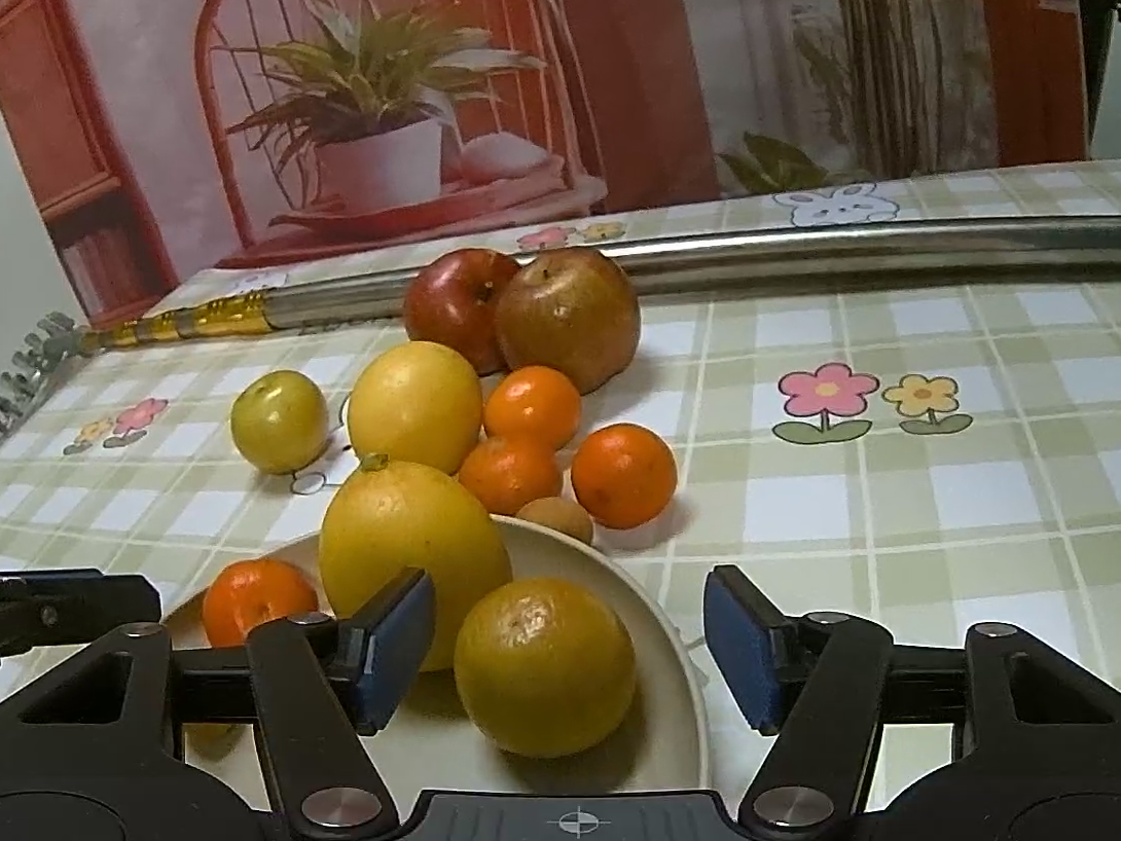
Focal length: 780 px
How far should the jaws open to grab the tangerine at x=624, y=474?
0.035 m
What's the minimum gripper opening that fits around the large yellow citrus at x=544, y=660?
0.044 m
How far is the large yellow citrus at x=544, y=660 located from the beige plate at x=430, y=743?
0.056 m
